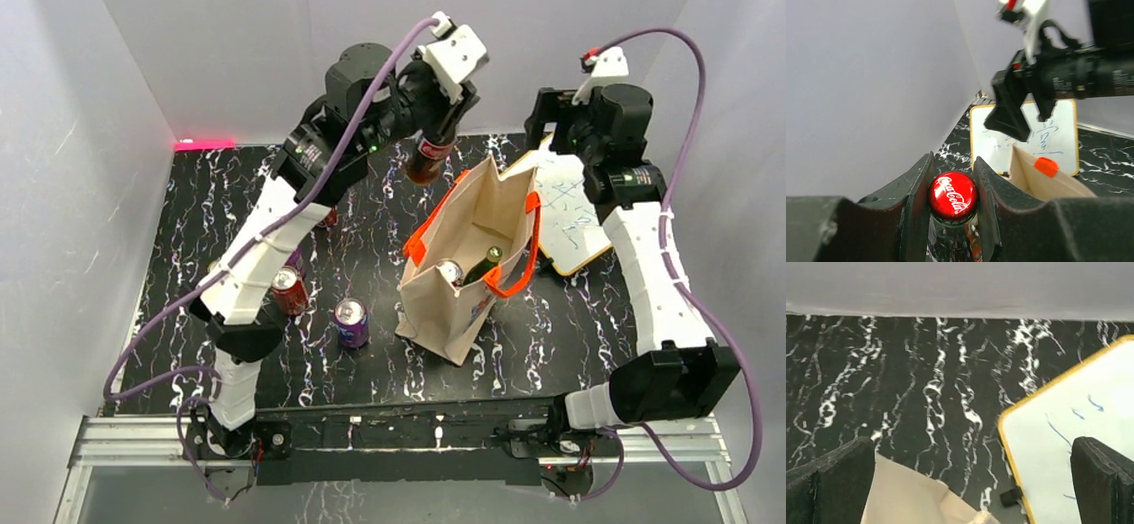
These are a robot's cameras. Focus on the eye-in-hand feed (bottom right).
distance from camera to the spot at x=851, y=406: 57.3 cm
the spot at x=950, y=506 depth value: 46.2 cm
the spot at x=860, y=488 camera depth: 13.7 cm
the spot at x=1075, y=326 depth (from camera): 58.3 cm
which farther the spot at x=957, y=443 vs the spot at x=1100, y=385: the spot at x=957, y=443
